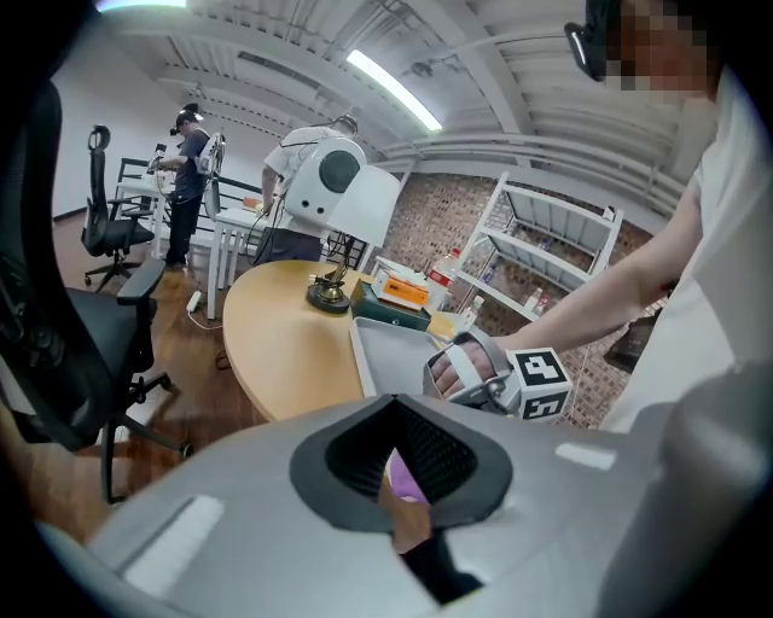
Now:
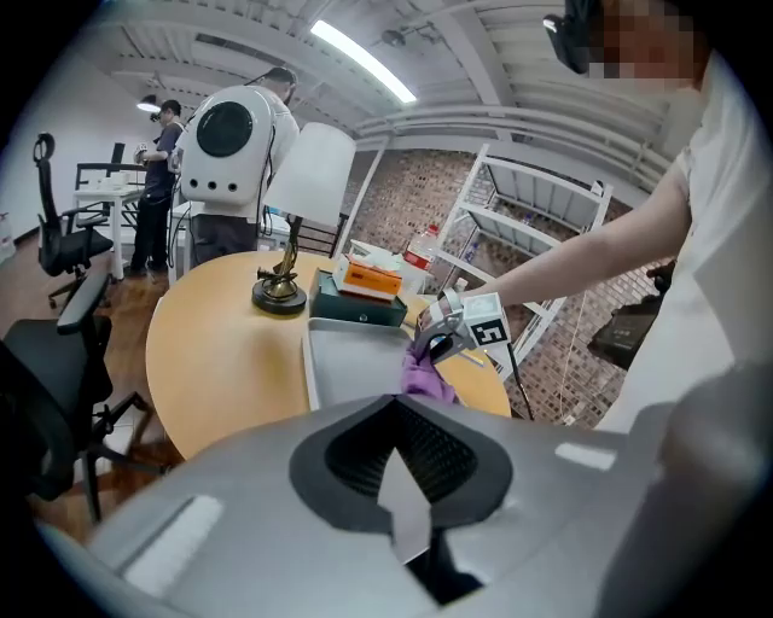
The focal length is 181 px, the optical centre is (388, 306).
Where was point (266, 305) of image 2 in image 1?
[319, 304]
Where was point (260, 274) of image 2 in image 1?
[317, 280]
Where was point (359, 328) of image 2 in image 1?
[394, 329]
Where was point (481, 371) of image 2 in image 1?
hidden
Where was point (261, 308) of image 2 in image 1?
[314, 306]
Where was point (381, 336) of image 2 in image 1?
[410, 337]
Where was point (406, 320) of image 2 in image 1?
[430, 328]
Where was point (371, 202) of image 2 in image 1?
[395, 221]
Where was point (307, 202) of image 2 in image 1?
[363, 227]
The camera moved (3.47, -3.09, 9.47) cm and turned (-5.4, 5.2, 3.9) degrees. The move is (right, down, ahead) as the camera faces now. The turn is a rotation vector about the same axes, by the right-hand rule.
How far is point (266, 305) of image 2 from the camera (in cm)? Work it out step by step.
Match in image 1: (319, 304)
Lens distortion: too large to triangulate
Depth by eye ≈ 33.8 cm
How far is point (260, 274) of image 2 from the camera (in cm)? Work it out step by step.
Match in image 1: (317, 280)
Lens distortion: too large to triangulate
Depth by eye ≈ 33.3 cm
